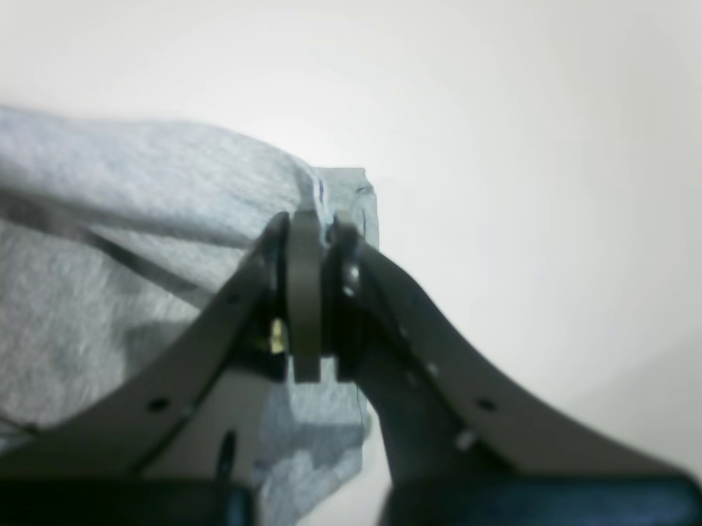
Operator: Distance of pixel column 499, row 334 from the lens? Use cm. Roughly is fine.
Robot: Estimated at 25 centimeters.
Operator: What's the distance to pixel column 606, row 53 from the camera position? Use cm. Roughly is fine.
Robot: It's 28 centimeters away.
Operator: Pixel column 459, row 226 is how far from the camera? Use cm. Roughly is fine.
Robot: Approximately 24 centimeters.
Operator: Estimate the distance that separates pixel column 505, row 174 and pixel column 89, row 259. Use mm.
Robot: approx 236 millimeters
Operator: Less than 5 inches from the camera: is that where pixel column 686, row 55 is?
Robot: No.
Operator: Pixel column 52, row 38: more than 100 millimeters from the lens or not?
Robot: Yes.
